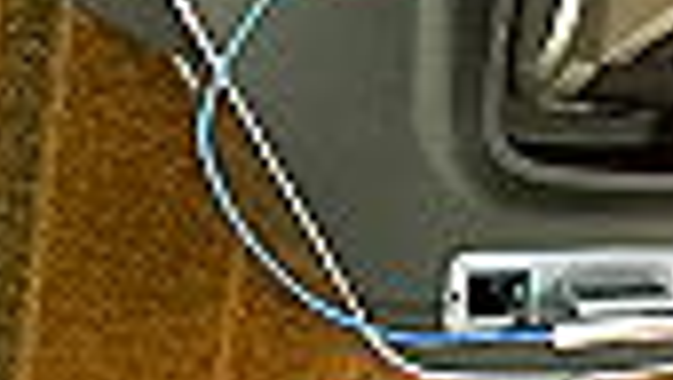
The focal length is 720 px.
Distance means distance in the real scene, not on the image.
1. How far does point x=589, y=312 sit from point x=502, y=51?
6.6 in.
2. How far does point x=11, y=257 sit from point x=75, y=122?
5.4 in.
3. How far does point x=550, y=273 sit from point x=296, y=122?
7.1 in.
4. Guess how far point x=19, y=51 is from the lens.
26.6 in.
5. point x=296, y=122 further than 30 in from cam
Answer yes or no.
No.
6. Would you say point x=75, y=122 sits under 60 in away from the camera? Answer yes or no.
Yes.
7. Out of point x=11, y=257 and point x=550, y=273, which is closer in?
Point x=550, y=273.
